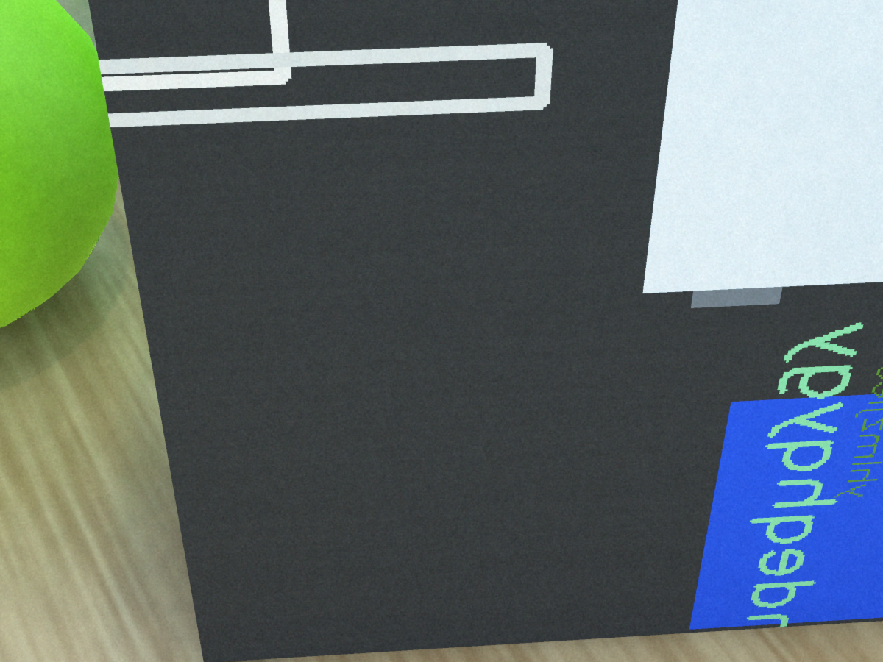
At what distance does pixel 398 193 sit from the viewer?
0.595 feet

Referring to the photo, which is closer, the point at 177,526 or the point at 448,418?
the point at 448,418

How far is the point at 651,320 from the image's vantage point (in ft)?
0.65

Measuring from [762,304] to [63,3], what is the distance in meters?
0.23

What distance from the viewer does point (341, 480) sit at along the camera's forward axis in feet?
0.70

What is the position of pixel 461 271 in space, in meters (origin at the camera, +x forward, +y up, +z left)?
(0.190, 0.008, -0.003)

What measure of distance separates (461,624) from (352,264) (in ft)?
0.25

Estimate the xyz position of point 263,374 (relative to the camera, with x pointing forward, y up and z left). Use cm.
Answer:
(20.0, -0.6, 2.4)

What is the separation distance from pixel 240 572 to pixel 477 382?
5.2cm

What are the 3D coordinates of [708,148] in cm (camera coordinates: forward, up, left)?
(18.1, 2.2, -3.3)

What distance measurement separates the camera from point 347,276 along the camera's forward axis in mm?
190

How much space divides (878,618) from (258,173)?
0.14m

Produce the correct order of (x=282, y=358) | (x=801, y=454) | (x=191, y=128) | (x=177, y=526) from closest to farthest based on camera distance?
1. (x=191, y=128)
2. (x=282, y=358)
3. (x=801, y=454)
4. (x=177, y=526)

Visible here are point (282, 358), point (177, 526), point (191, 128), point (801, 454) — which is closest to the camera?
point (191, 128)

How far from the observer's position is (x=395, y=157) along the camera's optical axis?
0.584ft

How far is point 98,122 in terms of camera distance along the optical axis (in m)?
0.28

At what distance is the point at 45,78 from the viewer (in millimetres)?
266

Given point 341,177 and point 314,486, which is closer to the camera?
point 341,177

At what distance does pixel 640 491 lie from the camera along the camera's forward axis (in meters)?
0.22

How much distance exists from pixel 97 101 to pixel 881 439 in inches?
6.13

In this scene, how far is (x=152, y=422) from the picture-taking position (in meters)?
0.28

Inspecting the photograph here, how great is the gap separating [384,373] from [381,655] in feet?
0.21

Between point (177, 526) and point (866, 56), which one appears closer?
point (866, 56)
